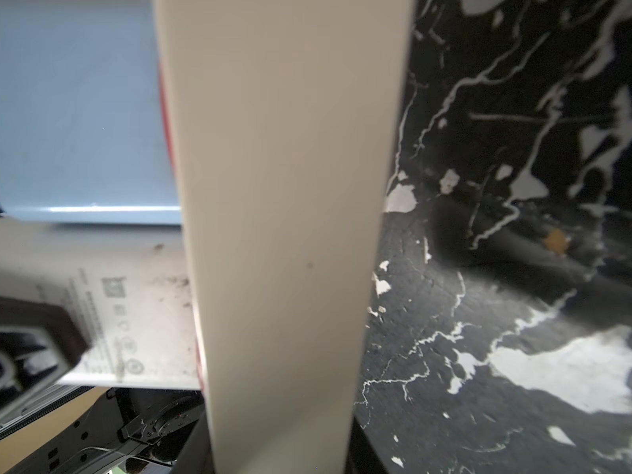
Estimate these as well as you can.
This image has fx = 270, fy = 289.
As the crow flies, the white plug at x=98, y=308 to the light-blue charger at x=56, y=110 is 4.4 cm.
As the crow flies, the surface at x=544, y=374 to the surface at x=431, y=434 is 7.2 cm.
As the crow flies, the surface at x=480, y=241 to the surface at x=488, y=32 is 5.5 cm.
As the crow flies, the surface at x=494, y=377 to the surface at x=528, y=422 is 1.6 cm.
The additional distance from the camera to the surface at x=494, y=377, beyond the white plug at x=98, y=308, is 4.7 cm.
